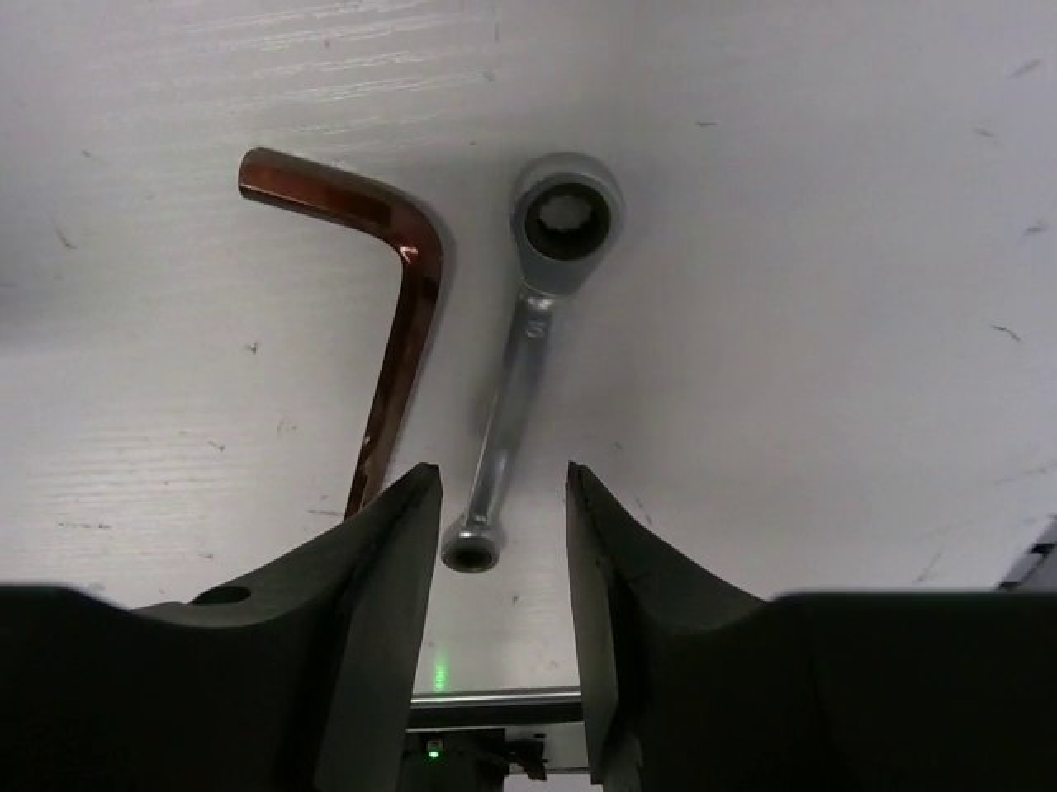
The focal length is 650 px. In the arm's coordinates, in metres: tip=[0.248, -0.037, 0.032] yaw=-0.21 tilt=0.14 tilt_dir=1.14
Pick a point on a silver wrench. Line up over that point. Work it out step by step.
Silver wrench: at (526, 355)
Going straight down, the gripper lands at: (502, 403)
Error right in the picture ≈ 0.007 m
Error up in the picture ≈ 0.017 m
Picture right, in the arm's axes = (cos(yaw), sin(yaw)) = (cos(-0.21), sin(-0.21)) = (0.978, -0.208)
Picture up, in the arm's axes = (-sin(yaw), cos(yaw)) = (0.208, 0.978)
Move = error right × picture right + error up × picture up = 0.007 × (0.978, -0.208) + 0.017 × (0.208, 0.978) = (0.010, 0.015) m
New position = tip + move = (0.248, -0.037) + (0.010, 0.015) = (0.258, -0.022) m
Length of the move = √(0.010² + 0.015²) = 0.018 m
Lined up already (within 0.02 m)? 0.018 < 0.02, so yes
